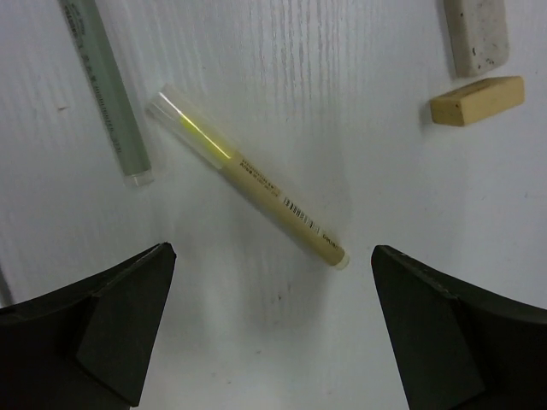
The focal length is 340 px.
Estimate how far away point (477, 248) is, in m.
0.20
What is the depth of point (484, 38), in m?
0.15
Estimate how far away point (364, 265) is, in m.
0.18
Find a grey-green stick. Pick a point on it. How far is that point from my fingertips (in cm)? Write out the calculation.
Where the fingertips would meet: at (270, 250), depth ≈ 14.9 cm
Grey-green stick: at (82, 16), depth ≈ 12.1 cm
Forward = object depth − fingertip depth = 12.1 − 14.9 = -2.8 cm
Right of the fingertips ≈ -6.8 cm
Down from the fingertips ≈ -8.9 cm
Distance = √(forward² + right² + down²) = √((-2.8)² + (-6.8)² + (-8.9)²) = 11.5 cm
